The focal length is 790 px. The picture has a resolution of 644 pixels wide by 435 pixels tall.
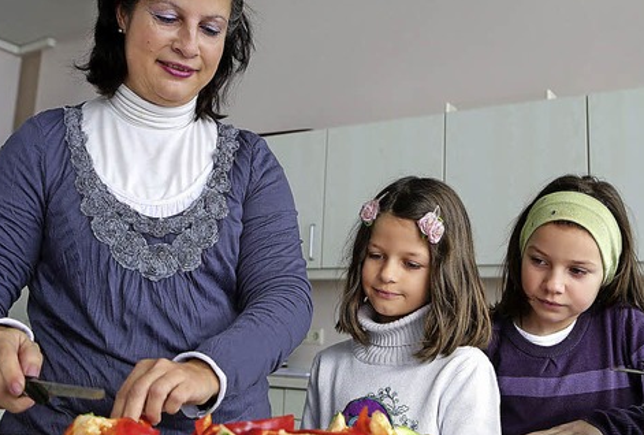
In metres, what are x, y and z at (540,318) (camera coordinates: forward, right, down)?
(1.39, 0.38, 0.18)

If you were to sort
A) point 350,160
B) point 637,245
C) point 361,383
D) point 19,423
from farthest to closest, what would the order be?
point 350,160
point 637,245
point 361,383
point 19,423

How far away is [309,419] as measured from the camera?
54.2 inches

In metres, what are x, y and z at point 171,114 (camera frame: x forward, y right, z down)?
(1.03, -0.20, -0.14)

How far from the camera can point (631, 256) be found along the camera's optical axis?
1.43m

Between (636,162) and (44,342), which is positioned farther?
(636,162)

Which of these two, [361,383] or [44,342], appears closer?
[44,342]

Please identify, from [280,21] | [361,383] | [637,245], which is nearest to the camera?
[361,383]

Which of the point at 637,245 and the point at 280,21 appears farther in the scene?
the point at 280,21

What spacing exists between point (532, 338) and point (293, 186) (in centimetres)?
173

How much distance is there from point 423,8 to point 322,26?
20.4 inches

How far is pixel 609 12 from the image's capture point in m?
2.75

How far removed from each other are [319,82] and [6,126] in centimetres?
209

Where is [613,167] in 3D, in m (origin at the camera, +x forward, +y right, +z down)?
(2.37, 0.88, -0.15)

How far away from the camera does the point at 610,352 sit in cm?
137

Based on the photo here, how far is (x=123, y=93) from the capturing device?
1.04 metres

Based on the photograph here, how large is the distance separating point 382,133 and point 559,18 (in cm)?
77

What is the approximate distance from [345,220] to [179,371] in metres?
2.19

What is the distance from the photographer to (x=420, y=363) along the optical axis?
132 cm

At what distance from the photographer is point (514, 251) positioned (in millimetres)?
1496

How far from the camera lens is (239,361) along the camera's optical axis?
0.80 meters

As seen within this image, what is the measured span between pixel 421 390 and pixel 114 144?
2.08 feet

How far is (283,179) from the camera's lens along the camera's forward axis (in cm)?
106
